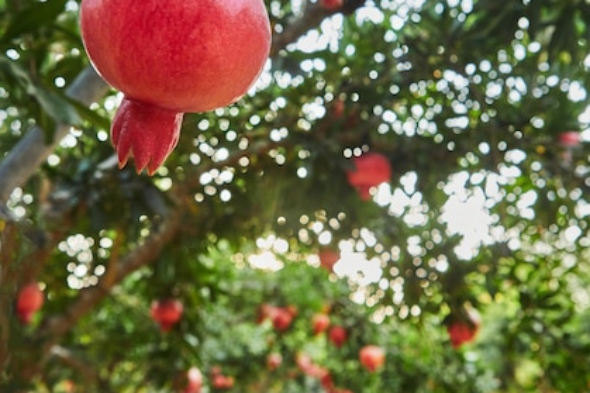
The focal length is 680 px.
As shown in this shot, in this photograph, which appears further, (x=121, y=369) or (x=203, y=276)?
(x=121, y=369)

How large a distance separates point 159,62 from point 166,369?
2833 mm

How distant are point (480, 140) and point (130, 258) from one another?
127cm

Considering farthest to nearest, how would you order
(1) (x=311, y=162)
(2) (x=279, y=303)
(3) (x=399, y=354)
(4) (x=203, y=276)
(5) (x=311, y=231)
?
(2) (x=279, y=303)
(3) (x=399, y=354)
(4) (x=203, y=276)
(5) (x=311, y=231)
(1) (x=311, y=162)

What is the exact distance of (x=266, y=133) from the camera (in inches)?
78.3

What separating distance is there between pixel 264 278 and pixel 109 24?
15.2 feet

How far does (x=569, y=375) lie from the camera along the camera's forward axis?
2453 mm

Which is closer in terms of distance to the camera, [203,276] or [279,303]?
[203,276]

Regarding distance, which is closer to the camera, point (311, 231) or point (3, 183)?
point (3, 183)

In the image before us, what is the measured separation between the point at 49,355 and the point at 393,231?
4.51ft

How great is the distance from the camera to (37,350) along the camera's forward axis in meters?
2.36

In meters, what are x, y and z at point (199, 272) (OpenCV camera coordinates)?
(-0.39, 0.31, 2.76)

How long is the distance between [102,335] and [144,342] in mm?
434

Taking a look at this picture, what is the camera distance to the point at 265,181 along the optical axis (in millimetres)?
2030

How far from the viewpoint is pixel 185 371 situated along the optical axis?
3.10 m

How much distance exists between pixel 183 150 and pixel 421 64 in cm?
75

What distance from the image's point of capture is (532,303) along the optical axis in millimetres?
2401

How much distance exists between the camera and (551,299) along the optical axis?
249 centimetres

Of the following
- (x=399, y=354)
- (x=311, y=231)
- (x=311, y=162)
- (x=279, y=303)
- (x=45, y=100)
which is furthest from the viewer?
(x=279, y=303)

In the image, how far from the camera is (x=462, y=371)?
3.32 metres

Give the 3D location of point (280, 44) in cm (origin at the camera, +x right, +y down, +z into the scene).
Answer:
(-3, -37, 165)

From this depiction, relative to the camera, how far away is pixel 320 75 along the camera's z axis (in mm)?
1979

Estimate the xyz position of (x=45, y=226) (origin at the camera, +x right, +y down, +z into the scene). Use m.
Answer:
(-0.68, 0.08, 1.81)
